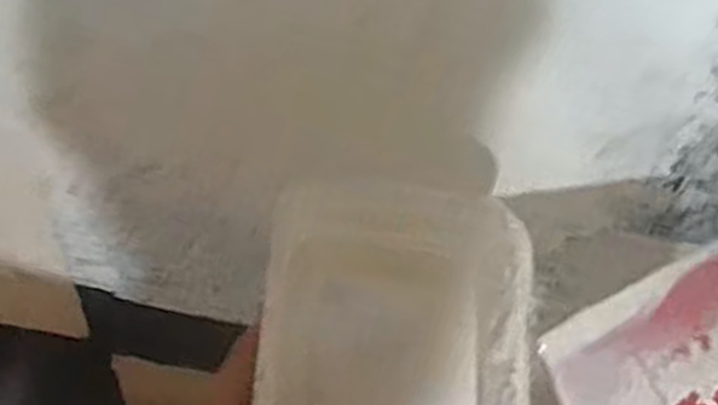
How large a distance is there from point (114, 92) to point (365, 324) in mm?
236

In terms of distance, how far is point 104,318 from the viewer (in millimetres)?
1347

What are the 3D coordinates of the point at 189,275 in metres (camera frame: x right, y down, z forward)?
(-0.147, 0.062, 0.804)

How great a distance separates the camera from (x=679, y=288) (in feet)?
1.501

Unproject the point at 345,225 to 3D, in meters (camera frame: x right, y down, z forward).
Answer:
(-0.008, 0.012, 0.482)

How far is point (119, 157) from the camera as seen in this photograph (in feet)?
2.138

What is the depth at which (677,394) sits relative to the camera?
0.447m

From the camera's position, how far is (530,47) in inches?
20.61

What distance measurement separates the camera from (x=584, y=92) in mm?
546

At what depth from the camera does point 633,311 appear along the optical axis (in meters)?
0.441

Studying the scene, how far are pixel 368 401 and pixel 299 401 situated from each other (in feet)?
0.108

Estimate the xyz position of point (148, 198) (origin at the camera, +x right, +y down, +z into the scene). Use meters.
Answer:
(-0.159, -0.003, 0.703)

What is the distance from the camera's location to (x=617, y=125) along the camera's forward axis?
0.566m

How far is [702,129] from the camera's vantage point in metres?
0.562
